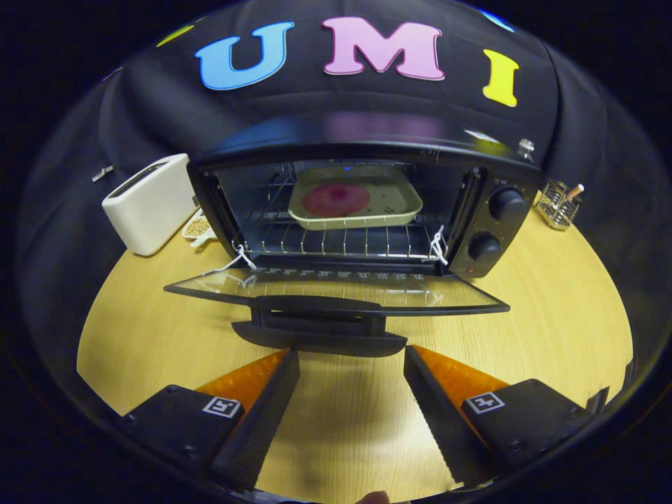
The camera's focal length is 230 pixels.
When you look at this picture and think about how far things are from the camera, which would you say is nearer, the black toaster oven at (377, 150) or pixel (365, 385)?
the black toaster oven at (377, 150)

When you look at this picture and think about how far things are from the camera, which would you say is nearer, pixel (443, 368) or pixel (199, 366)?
pixel (443, 368)

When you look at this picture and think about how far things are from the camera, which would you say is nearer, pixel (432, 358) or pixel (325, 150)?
pixel (432, 358)

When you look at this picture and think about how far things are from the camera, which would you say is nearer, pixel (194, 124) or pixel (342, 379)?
pixel (342, 379)

